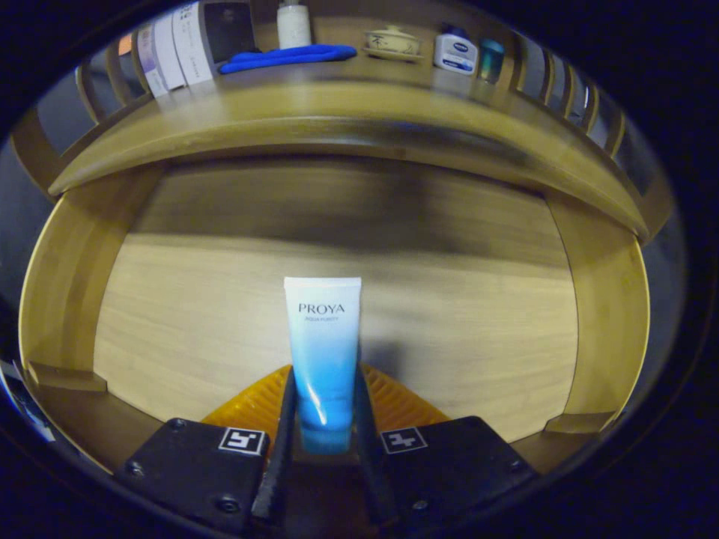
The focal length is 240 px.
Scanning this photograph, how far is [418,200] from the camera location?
0.212m

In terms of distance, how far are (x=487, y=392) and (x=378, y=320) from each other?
11.1 centimetres

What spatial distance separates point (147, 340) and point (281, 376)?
12.8 cm

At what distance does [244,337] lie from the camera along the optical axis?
14.4 cm

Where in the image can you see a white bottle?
(293, 24)

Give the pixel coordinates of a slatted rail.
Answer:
(562, 82)

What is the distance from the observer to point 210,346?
137 mm

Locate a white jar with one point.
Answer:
(455, 52)

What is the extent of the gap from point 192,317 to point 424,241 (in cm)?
19.5

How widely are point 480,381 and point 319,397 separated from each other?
0.119 metres

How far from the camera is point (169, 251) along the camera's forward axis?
16.6 centimetres

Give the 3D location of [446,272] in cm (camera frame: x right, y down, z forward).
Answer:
(6.9, 0.2, 18.1)

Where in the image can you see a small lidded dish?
(393, 43)

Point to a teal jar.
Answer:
(491, 60)

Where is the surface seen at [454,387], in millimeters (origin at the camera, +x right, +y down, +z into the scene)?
(70, 93, 140)

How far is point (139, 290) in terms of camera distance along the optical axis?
0.146 meters

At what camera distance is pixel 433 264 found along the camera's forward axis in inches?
7.18

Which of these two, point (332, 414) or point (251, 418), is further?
point (332, 414)

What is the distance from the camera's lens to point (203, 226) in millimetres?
180

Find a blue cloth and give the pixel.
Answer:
(288, 57)

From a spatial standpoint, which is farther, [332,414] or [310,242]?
[310,242]

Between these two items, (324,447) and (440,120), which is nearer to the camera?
(440,120)

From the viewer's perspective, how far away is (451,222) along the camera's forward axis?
20.4cm
